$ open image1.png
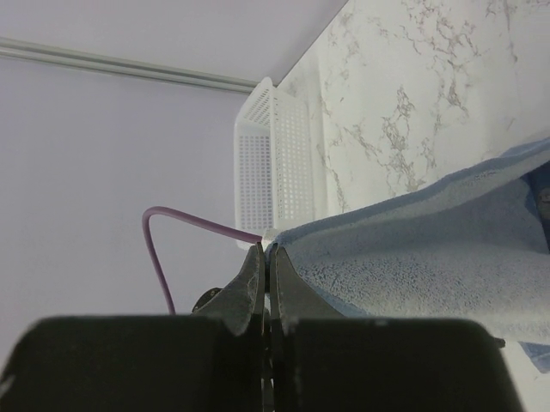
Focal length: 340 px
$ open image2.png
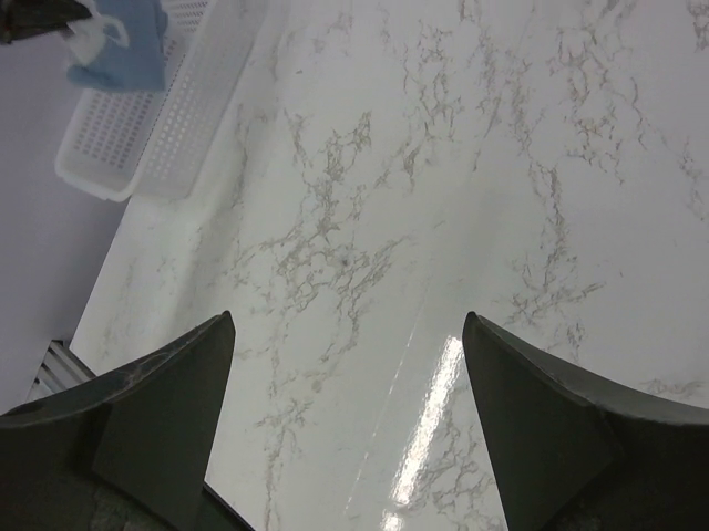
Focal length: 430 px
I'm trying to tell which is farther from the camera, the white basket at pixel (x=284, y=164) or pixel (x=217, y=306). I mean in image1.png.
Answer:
The white basket at pixel (x=284, y=164).
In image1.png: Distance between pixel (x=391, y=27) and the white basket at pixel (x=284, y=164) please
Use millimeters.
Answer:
298 millimeters.
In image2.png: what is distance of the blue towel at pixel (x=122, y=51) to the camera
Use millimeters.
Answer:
538 millimeters.
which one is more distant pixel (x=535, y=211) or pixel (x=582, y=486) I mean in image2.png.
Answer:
Pixel (x=535, y=211).
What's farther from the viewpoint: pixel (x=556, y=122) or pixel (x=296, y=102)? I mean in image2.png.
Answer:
Pixel (x=296, y=102).
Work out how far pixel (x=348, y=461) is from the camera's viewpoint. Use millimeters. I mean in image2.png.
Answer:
421 millimeters.
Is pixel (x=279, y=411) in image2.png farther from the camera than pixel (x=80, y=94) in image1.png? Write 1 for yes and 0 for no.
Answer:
0
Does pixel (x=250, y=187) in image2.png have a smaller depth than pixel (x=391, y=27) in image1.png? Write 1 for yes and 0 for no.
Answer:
0
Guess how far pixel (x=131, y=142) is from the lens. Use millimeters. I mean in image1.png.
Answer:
802 millimeters.
